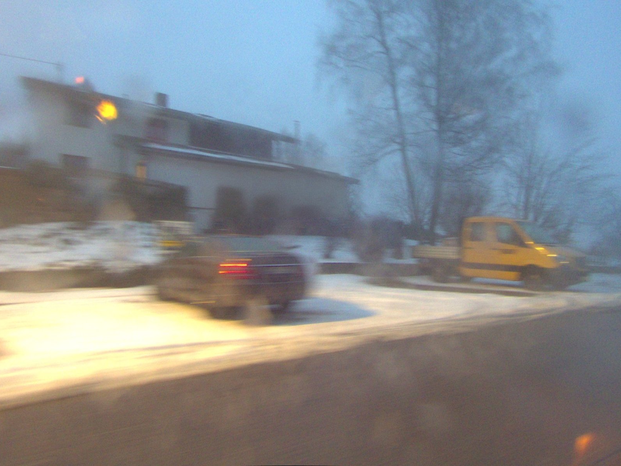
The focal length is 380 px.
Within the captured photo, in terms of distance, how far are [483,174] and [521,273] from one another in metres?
6.02

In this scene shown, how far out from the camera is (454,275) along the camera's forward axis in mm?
15322

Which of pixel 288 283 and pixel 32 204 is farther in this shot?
pixel 32 204

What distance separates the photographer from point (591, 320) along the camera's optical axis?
717cm

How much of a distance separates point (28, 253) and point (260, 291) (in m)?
8.46

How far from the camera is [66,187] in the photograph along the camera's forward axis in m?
12.9

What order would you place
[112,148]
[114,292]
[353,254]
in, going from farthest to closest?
[112,148] → [353,254] → [114,292]

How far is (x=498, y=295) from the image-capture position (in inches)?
371

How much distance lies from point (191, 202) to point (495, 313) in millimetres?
17241

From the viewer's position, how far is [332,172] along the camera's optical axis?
87.9 ft

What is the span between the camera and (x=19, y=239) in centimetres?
1094

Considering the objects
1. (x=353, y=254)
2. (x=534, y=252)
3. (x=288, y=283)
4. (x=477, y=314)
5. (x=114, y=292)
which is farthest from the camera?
(x=353, y=254)

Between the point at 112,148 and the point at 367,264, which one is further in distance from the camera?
the point at 112,148

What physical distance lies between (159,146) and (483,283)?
16283 millimetres

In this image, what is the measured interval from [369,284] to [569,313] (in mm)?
5318

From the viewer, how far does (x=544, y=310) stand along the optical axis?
7855 millimetres

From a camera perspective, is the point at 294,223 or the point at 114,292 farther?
the point at 294,223

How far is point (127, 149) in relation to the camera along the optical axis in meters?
22.6

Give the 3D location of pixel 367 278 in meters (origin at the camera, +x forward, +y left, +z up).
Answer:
(13.52, -1.99, -1.55)

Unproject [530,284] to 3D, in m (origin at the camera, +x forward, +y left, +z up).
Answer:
(11.56, -6.51, -1.46)

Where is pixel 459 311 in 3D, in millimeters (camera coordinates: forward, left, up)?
(7535, -2887, -1461)

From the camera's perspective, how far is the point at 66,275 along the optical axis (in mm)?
9750

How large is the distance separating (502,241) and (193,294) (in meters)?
9.99
